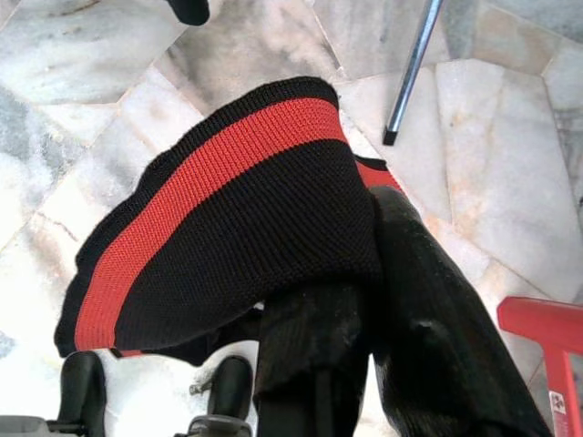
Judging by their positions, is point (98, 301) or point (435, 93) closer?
point (98, 301)

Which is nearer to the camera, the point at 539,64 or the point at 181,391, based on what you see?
the point at 181,391

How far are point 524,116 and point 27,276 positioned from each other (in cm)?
105.5

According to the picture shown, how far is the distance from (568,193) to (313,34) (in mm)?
637

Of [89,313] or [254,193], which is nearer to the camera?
[254,193]

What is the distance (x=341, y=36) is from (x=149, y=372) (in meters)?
0.776

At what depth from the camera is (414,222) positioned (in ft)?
0.237

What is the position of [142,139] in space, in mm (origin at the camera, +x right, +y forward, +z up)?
(-302, 740, 152)

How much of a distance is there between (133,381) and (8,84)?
2.132ft

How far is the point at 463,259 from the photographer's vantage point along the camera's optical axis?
72.9cm

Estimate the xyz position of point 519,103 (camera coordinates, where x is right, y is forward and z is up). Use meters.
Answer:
(0.496, 0.810, 0.246)

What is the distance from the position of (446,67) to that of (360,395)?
0.892m

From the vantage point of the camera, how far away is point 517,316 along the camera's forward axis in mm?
662

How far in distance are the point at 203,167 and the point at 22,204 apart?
81.0cm

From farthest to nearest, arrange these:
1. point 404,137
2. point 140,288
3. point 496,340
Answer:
point 404,137 → point 140,288 → point 496,340

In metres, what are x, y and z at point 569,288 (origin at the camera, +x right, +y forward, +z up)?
(0.546, 0.732, -0.144)

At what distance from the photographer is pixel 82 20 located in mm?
795

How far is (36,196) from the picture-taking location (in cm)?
71.2

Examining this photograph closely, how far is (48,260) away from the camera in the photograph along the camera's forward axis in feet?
2.260

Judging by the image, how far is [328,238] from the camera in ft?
0.199

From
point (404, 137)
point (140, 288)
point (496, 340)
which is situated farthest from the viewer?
point (404, 137)

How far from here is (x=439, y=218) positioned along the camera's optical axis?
0.743 metres

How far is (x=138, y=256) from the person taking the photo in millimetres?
88
